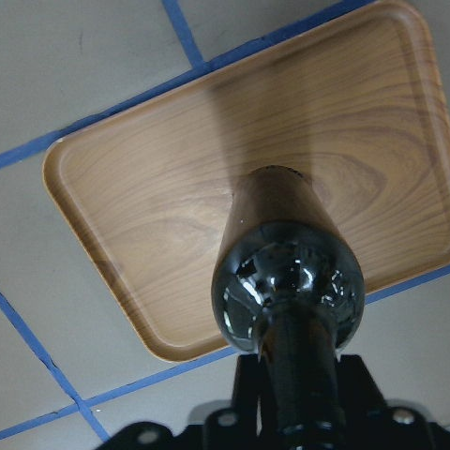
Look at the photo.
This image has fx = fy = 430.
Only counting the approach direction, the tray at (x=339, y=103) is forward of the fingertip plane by 193mm.
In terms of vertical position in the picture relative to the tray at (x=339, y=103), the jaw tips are further down.
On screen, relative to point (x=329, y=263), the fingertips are lower.
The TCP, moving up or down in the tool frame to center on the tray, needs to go 132mm up.
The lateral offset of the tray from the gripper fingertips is 43mm to the right.
